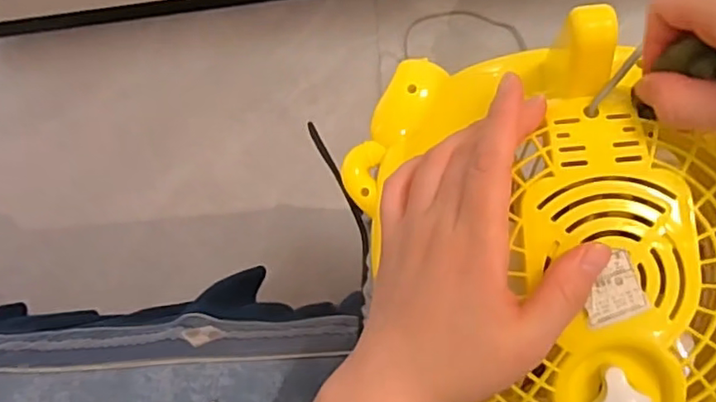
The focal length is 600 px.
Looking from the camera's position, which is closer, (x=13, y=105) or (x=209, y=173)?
(x=209, y=173)

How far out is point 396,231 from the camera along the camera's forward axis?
0.945ft

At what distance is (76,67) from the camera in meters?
1.046

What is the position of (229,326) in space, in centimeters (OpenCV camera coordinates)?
(-12.3, 12.3, 59.3)

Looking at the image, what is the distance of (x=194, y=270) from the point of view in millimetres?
933

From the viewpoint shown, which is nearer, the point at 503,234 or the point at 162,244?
the point at 503,234

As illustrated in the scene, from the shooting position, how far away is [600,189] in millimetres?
270

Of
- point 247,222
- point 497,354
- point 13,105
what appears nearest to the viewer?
point 497,354

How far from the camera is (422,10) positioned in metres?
0.910

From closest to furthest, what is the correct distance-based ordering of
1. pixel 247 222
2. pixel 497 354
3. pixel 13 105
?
1. pixel 497 354
2. pixel 247 222
3. pixel 13 105

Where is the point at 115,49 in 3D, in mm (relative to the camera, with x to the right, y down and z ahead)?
(-389, -244, 1015)

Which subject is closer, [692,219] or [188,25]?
[692,219]

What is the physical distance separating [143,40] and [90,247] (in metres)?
0.340

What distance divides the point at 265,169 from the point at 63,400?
472 millimetres

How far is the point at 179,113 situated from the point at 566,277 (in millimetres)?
834

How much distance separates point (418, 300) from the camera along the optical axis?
257 mm

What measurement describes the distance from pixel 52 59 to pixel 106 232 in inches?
12.64

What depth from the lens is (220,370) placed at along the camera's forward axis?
52.8 cm

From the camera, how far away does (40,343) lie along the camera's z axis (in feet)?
1.961

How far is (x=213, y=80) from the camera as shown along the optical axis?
3.186 ft

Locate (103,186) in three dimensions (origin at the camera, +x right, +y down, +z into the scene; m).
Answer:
(-0.406, -0.022, 1.000)

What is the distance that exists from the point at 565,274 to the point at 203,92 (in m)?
0.817

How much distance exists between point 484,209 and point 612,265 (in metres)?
0.065
